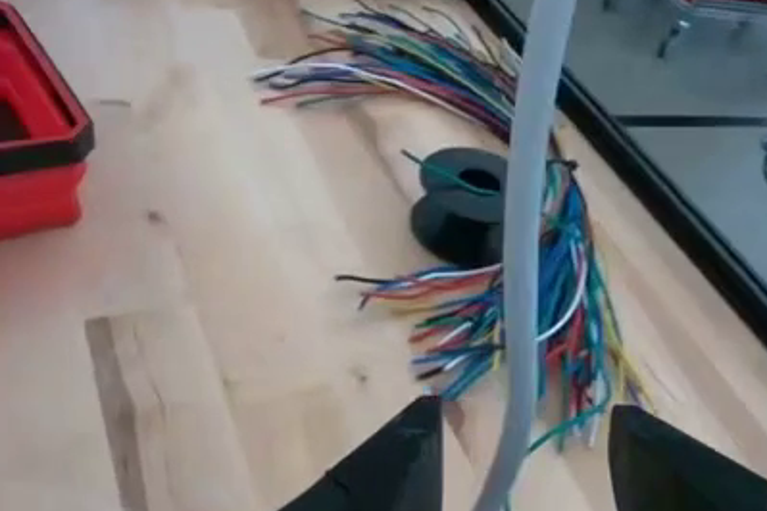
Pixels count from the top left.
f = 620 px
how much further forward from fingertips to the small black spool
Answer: 0.227m.
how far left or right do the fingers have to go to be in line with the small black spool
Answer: 0.020m left.
